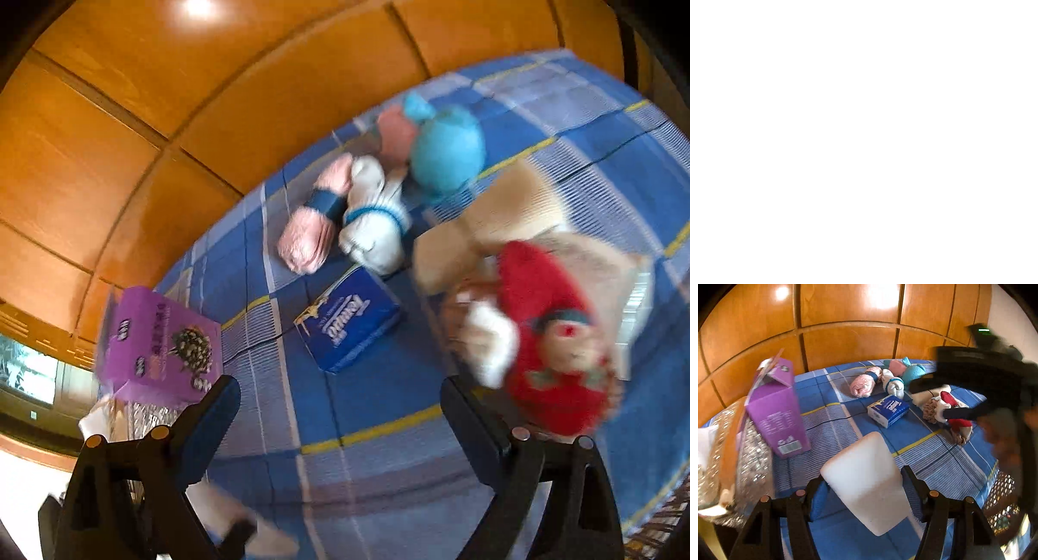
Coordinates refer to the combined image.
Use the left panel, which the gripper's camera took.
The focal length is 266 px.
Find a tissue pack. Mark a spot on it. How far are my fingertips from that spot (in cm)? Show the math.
Where the fingertips would meet: pixel (341, 373), depth ≈ 12.9 cm
Tissue pack: pixel (350, 323), depth ≈ 18.2 cm
Ahead = object depth − fingertip depth = 18.2 − 12.9 = 5.3 cm
Right of the fingertips ≈ 0.6 cm
Down from the fingertips ≈ -2.0 cm
Straight-line distance = √(ahead² + right² + down²) = √(5.3² + 0.6² + (-2.0)²) = 5.7 cm
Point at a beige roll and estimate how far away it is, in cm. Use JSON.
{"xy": [496, 215], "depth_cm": 12.6}
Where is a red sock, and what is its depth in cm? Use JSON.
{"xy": [552, 336], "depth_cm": 9.4}
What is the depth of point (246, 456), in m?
0.212
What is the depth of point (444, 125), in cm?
15.1
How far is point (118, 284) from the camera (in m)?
0.470
